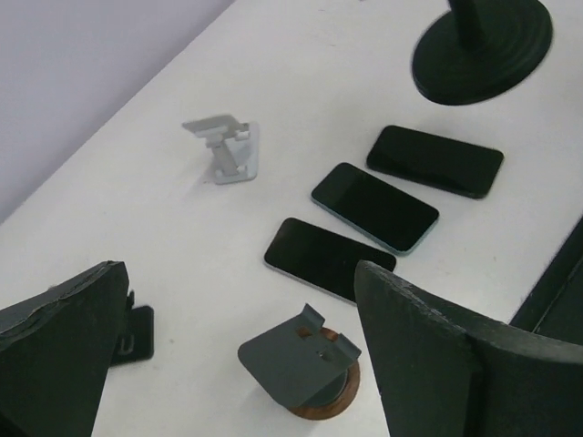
With respect to the small folding stand at (298, 359), does the black stand at (483, 47) appear down or up in the frame?
Answer: up
With the black stand at (483, 47) as the fixed target, is the black phone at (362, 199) moved down or up in the image?
Answer: up
Should the black stand at (483, 47) be moved right or left so that it lands in the horizontal middle of the photo?
Answer: left
For the black stand at (483, 47) to end up at the black phone, does it shift right or left?
Answer: left
